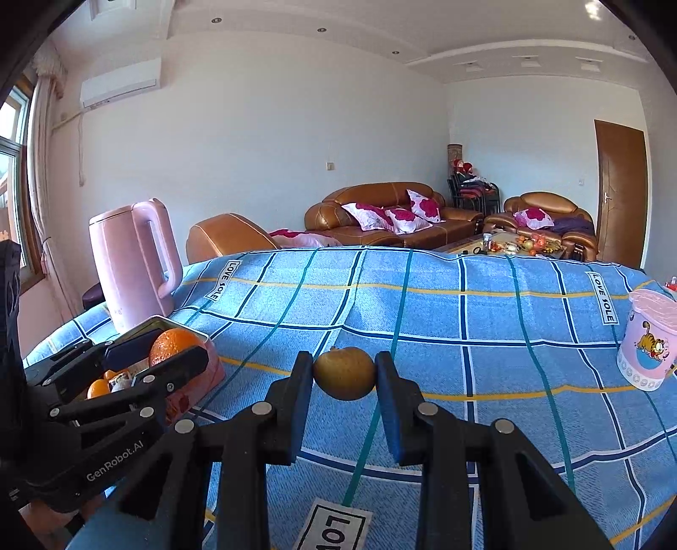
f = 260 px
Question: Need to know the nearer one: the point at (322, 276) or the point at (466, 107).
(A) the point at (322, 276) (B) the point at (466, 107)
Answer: A

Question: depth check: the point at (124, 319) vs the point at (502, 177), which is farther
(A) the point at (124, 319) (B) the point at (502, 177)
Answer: B

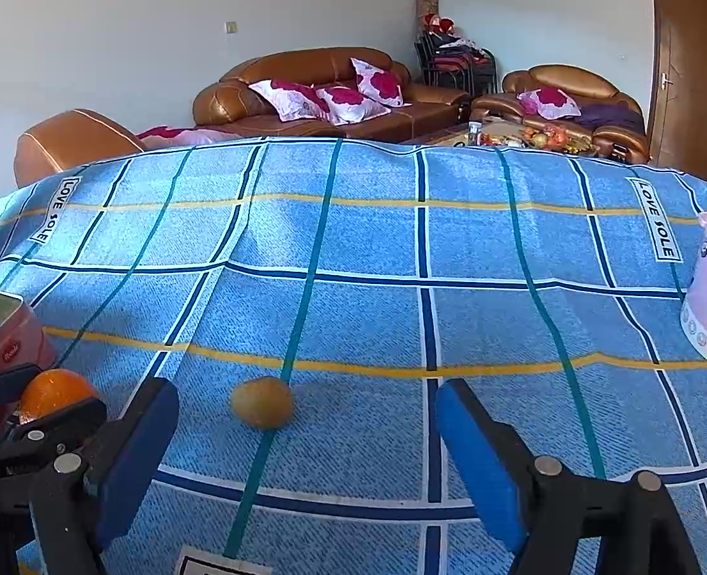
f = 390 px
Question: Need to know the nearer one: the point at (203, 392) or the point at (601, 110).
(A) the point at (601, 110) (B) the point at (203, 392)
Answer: B

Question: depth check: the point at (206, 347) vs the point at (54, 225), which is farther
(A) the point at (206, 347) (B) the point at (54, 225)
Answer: B

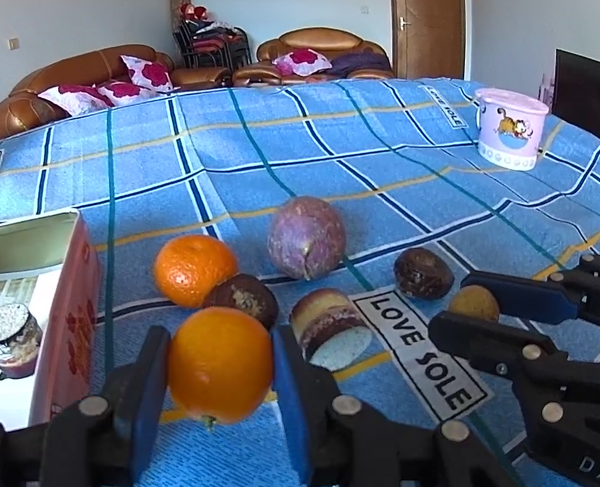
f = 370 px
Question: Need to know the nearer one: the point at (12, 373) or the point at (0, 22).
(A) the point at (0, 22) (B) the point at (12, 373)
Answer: B

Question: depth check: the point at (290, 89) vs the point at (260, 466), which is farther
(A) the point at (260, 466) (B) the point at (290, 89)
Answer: B

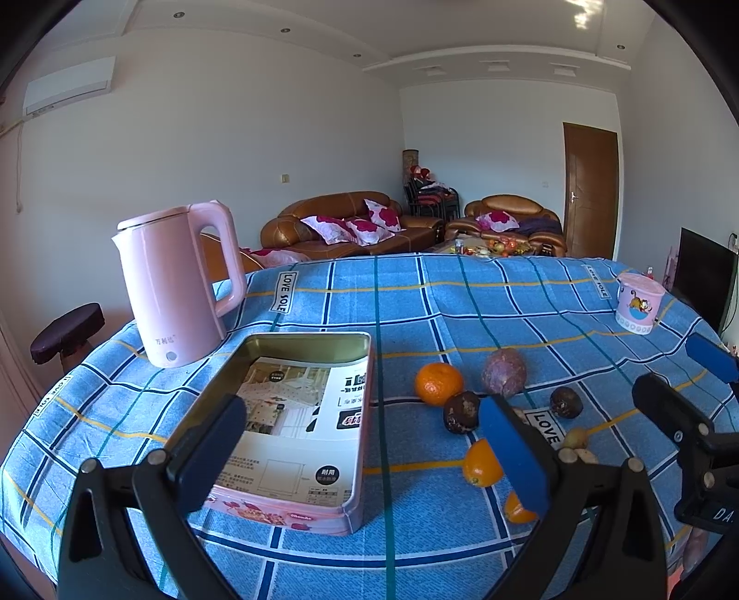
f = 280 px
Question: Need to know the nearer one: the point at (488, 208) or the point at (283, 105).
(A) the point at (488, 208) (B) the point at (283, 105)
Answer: B

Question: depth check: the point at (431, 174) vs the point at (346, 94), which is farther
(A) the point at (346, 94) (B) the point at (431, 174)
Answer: B

